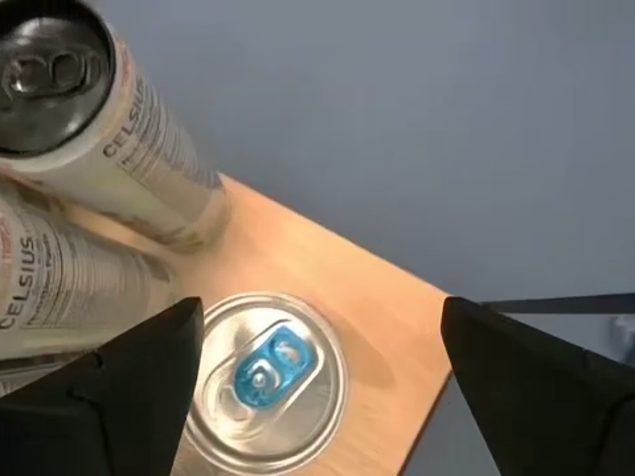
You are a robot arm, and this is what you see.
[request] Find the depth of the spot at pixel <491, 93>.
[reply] 34.4 cm.
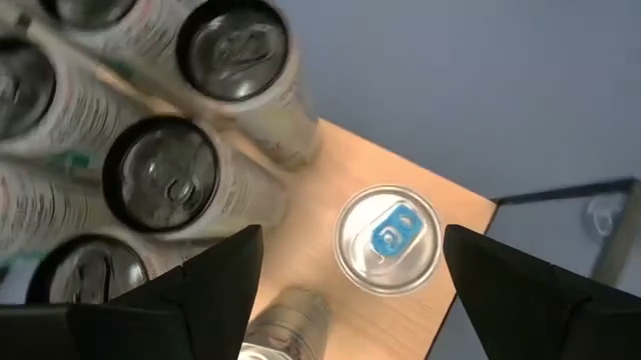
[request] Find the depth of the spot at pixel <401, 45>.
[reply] 40.2 cm.
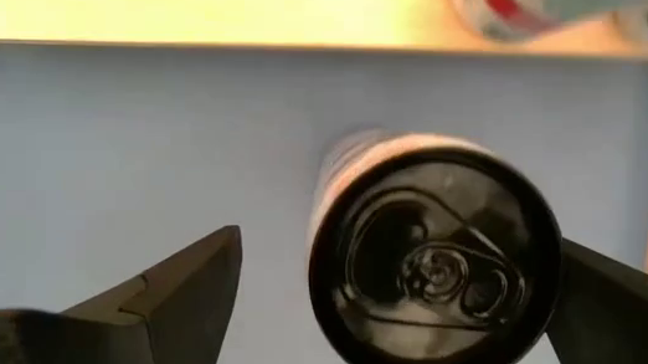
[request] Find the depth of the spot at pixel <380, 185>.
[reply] 8.2 cm.
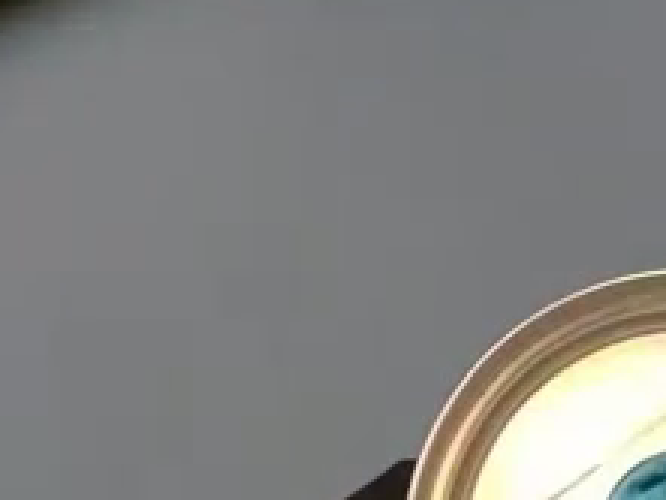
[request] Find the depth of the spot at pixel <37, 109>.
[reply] 30.2 cm.
